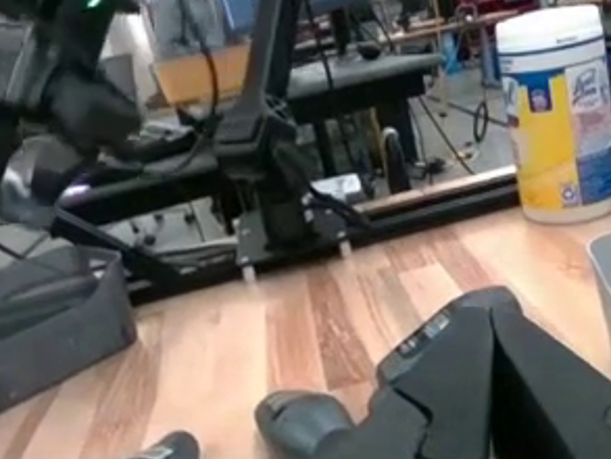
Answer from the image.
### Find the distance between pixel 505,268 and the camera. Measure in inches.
23.6 inches

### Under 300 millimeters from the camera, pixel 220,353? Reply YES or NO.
NO

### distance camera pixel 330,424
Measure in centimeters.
38.7 centimeters

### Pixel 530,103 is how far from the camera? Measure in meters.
0.636 meters

